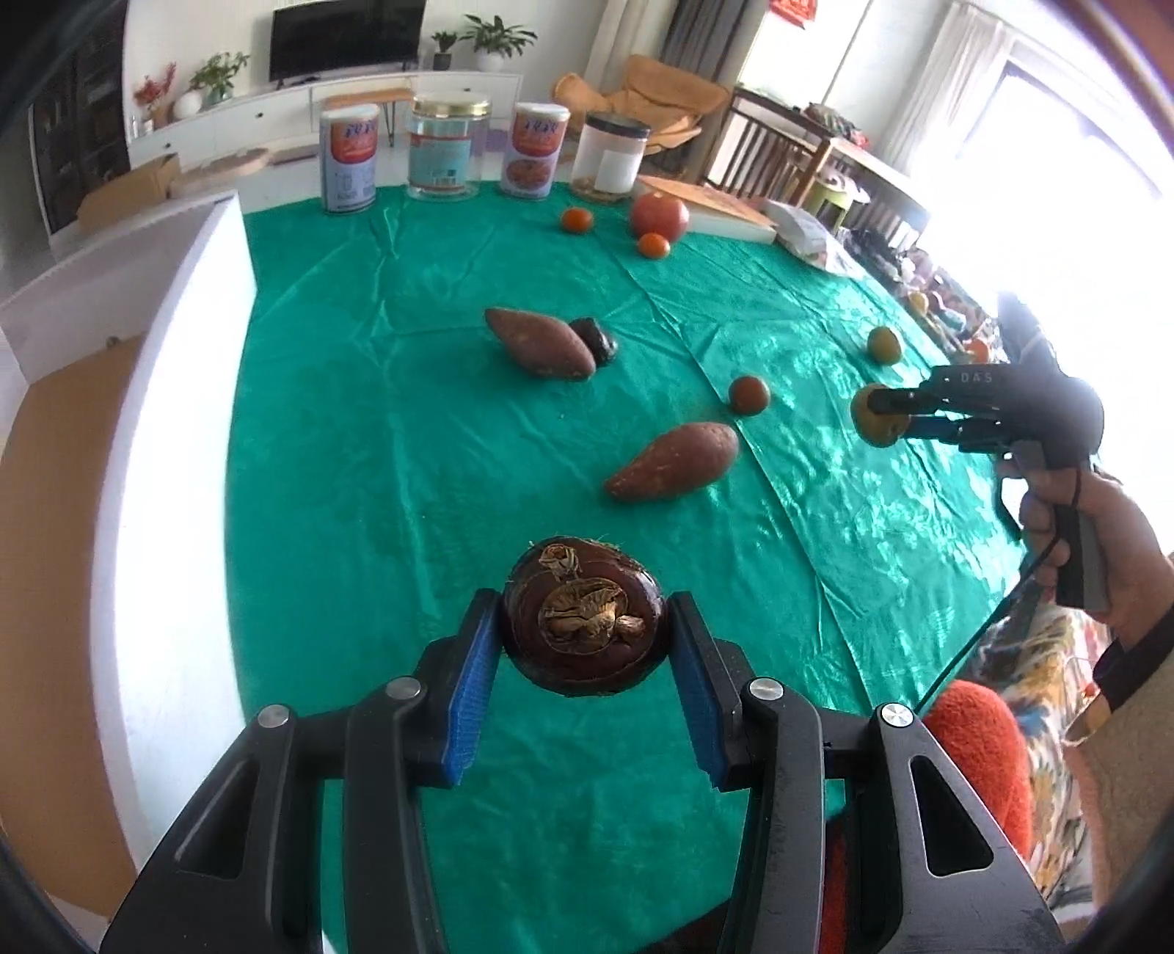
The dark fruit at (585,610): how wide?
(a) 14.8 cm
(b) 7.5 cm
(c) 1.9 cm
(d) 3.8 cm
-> (d)
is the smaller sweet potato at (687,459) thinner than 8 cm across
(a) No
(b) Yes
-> (b)
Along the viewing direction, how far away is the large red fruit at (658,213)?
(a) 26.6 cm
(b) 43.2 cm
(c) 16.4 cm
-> (b)
